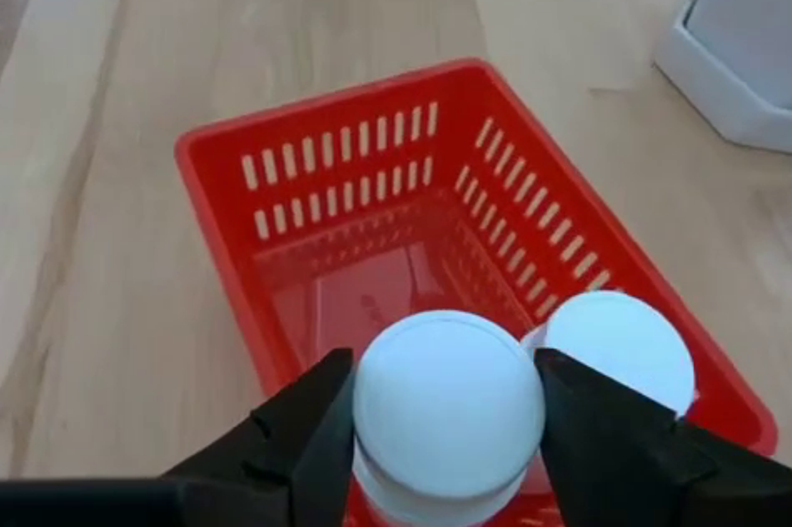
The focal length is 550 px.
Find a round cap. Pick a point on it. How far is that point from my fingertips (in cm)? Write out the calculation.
Where the fingertips would meet: at (443, 372), depth: about 10.9 cm
Round cap: at (447, 386), depth: about 9.8 cm
Forward = object depth - fingertip depth = 9.8 - 10.9 = -1.1 cm
Right of the fingertips: about 0.0 cm
Down from the fingertips: about 0.1 cm
Straight-line distance = sqrt(forward^2 + right^2 + down^2) = sqrt((-1.1)^2 + 0.0^2 + 0.1^2) = 1.1 cm
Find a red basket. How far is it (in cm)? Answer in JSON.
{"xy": [396, 202], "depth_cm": 22.2}
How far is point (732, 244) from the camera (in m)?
0.238
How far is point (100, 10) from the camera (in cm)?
27.3
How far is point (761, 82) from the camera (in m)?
0.249
